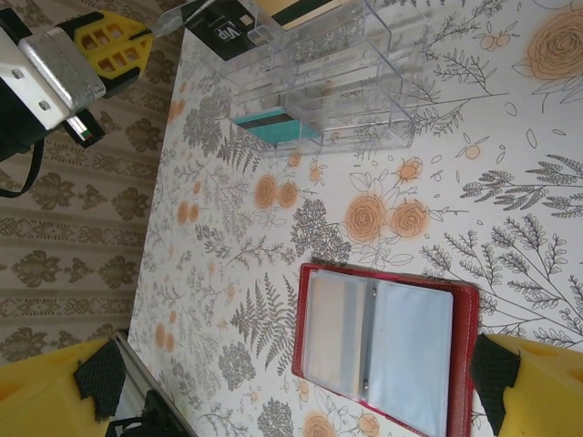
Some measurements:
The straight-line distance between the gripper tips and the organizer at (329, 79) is 317 mm.
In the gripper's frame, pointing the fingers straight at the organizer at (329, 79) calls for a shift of 36 mm right and 47 mm up.
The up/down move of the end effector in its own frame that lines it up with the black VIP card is 95 mm up.
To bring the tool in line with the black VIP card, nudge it left.
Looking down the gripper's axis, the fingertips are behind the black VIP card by 299 mm.
